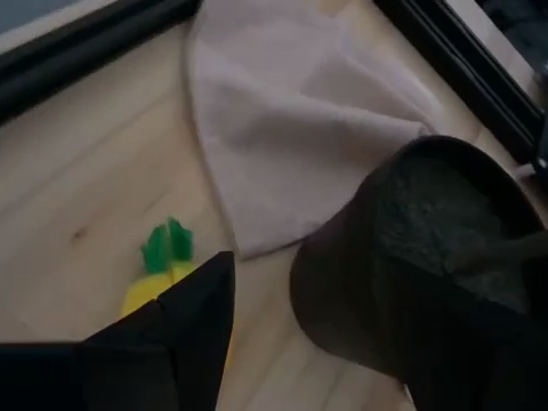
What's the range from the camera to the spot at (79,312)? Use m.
About 0.166 metres
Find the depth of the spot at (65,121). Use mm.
About 190 millimetres
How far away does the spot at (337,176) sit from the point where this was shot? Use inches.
About 10.1 inches
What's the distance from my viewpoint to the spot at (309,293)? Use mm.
About 197 millimetres
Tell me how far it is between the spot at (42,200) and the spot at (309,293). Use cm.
About 14.0 centimetres
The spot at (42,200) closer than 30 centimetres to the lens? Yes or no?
Yes
